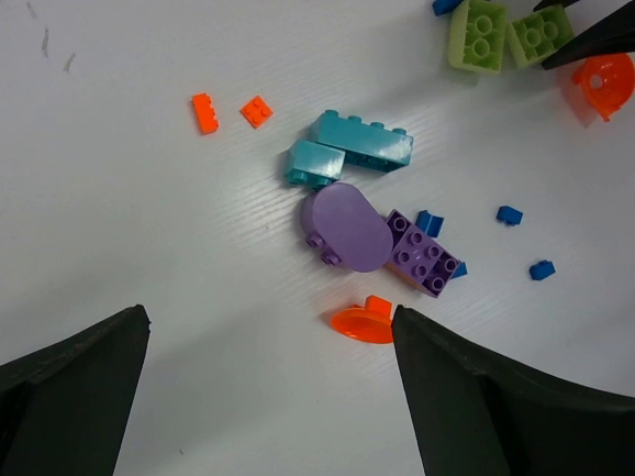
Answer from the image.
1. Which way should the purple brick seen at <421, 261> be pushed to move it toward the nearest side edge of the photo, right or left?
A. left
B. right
B
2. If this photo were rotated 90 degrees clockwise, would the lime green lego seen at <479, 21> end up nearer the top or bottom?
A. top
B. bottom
B
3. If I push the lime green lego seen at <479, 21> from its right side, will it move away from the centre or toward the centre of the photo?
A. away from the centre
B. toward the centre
B
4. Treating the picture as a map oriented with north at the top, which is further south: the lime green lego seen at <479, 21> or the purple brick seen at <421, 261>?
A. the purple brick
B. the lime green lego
A
